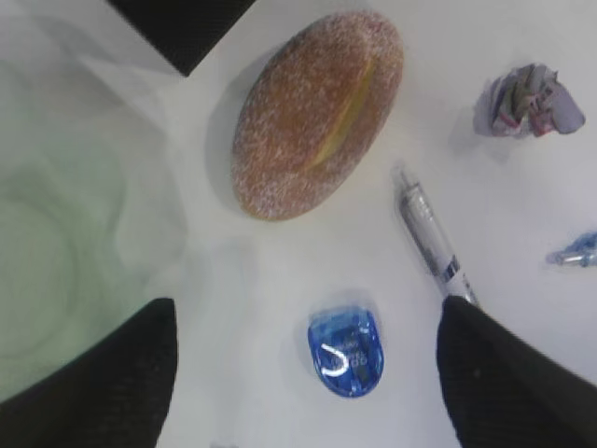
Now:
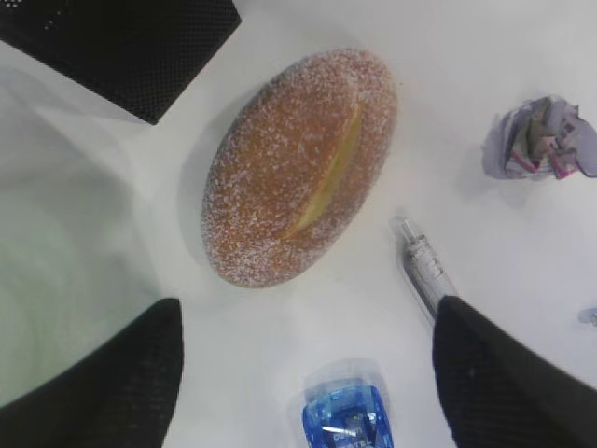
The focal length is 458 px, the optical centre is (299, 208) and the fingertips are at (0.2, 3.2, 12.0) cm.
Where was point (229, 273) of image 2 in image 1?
[252, 204]
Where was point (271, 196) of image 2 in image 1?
[295, 133]
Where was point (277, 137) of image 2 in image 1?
[302, 81]
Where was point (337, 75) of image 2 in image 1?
[354, 31]
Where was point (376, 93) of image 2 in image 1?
[386, 50]
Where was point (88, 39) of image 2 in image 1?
out of view
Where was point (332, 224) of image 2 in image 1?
[343, 160]
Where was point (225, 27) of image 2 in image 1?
out of view
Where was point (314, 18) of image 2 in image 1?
out of view
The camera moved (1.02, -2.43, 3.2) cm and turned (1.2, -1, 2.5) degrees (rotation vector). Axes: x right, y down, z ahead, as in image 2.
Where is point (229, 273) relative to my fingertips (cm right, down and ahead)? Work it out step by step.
Same point in image 1: (252, 204)
Lens distortion: small
Without the rotation = (252, 204) rotated by (-1.2, 1, -2.5) degrees = (260, 215)
Disparity in y = 215 - 273 = -58 px
Pixels from centre = 215 - 208 = 7 px
Depth = (focal length * move down - pixels from centre * move ahead) / disparity = (458 * (-2.43) - 7 * 3.2) / (-58) = (-1112.94 - 22.4) / (-58) = -1135.34 / (-58) = 19.6 cm
Right of the camera = (x - centre x) * depth / focal length = (229 - 299) * 19.6 / 458 = -3.0 cm
Down from the camera = (y - centre y) * depth / focal length = (273 - 208) * 19.6 / 458 = 2.8 cm
Offset = (right, down, depth) - fingertips = (-3.0, 2.8, 19.6) - (0.2, 3.2, 12.0) = (-3.2, -0.4, 7.6) cm
Would closing now pinch that exact spot? no
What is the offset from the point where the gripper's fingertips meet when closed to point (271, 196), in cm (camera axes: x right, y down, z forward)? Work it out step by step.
Same point in image 1: (295, 133)
Lens distortion: small
Without the rotation = (295, 133) rotated by (-1.2, 1, -2.5) degrees = (300, 143)
Disparity in y = 143 - 196 = -53 px
Pixels from centre = 143 - 208 = -65 px
Depth = (focal length * move down - pixels from centre * move ahead) / disparity = (458 * (-2.43) - (-65) * 3.2) / (-53) = (-1112.94 - (-208)) / (-53) = -904.94 / (-53) = 17.1 cm
Right of the camera = (x - centre x) * depth / focal length = (271 - 299) * 17.1 / 458 = -1.0 cm
Down from the camera = (y - centre y) * depth / focal length = (196 - 208) * 17.1 / 458 = -0.4 cm
Offset = (right, down, depth) - fingertips = (-1.0, -0.4, 17.1) - (0.2, 3.2, 12.0) = (-1.2, -3.6, 5.1) cm
Would closing now pinch that exact spot? no
